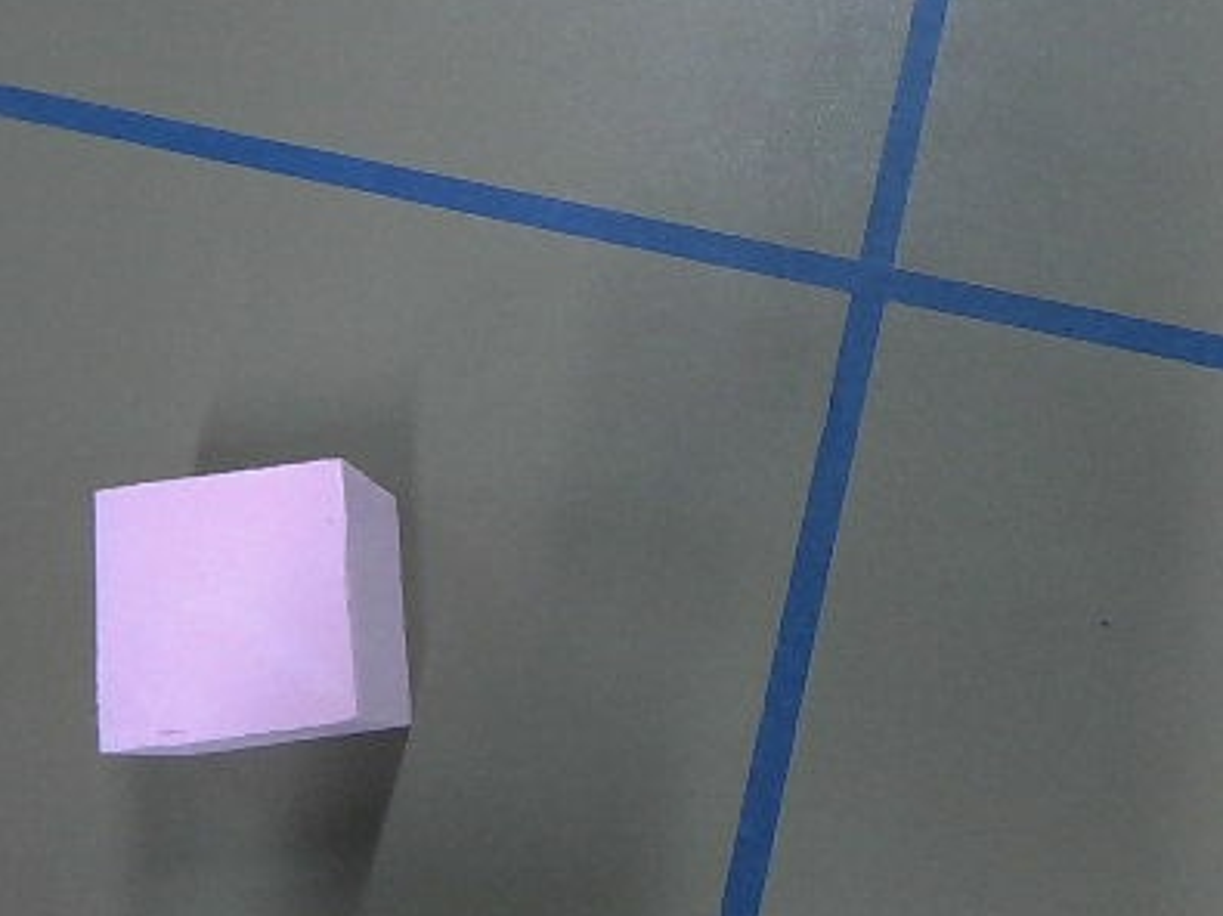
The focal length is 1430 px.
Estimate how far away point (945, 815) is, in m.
0.38
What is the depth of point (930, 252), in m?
0.42
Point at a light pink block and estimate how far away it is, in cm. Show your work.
Pixel: (246, 580)
Opposite edges: (98, 617), (400, 597)
Span in pixels = √((400 − 98)² + (617 − 597)²) = 303 px
Actual span ≈ 7.5 cm
Distance = focal length × actual span ÷ span in pixels = 1430 × 7.5 ÷ 303 = 35.4 cm
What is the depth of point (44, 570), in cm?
39.9
